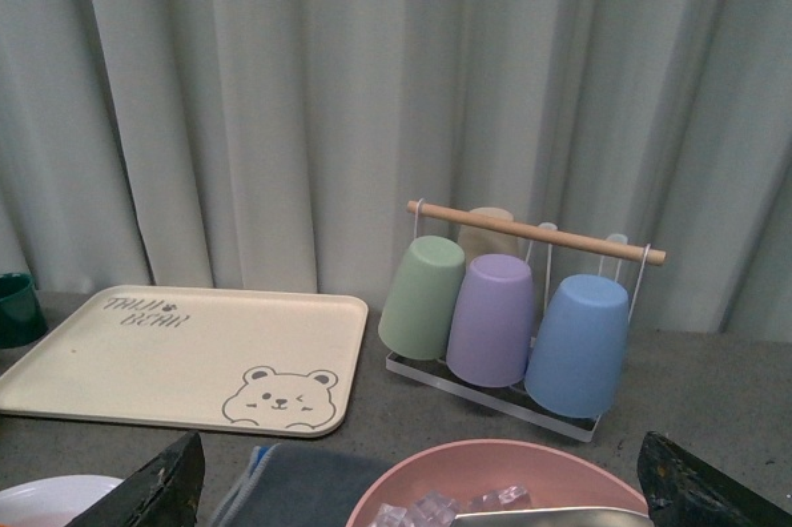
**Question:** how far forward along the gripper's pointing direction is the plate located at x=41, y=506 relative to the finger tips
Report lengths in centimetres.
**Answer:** 21.1 cm

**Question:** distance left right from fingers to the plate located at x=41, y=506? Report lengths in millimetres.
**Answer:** left by 265 mm

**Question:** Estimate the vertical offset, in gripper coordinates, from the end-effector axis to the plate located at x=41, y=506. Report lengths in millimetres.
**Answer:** down by 261 mm

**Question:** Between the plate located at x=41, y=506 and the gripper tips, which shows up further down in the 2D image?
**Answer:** the plate located at x=41, y=506

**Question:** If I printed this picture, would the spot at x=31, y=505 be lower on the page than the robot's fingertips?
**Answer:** yes

